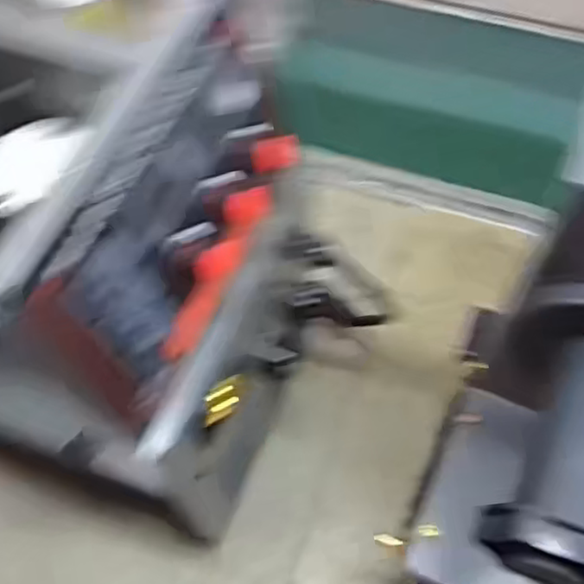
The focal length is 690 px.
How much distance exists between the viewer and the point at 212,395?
1.468ft

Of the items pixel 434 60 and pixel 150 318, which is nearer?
pixel 150 318

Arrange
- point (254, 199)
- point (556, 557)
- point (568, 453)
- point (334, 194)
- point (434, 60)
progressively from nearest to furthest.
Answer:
point (556, 557) < point (568, 453) < point (254, 199) < point (334, 194) < point (434, 60)

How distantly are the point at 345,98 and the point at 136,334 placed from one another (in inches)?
27.15

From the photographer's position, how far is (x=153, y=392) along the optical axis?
1.311 ft

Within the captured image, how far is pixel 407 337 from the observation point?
76.2 cm

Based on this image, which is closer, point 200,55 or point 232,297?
point 200,55

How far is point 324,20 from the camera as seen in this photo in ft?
3.028

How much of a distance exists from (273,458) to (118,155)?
0.417 meters

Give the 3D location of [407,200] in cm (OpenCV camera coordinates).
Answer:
(13.4, -10.4, 79.8)

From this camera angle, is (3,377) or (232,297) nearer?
(232,297)

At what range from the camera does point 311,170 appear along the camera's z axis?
803 mm

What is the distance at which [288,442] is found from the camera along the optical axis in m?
0.685

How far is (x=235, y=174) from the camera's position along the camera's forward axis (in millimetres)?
430

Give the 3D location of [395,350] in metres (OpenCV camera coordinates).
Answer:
(0.114, 0.065, 0.755)

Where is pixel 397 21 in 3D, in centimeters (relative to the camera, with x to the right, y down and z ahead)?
(14.0, -35.6, 92.4)

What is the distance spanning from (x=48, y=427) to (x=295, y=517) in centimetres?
26.7

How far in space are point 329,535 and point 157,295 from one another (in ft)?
1.111

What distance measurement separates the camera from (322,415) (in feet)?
2.292

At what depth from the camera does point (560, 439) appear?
1.065ft

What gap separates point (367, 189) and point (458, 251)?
0.126 meters

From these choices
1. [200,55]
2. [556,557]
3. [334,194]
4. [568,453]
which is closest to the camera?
[556,557]

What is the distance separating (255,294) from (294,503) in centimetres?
27.8
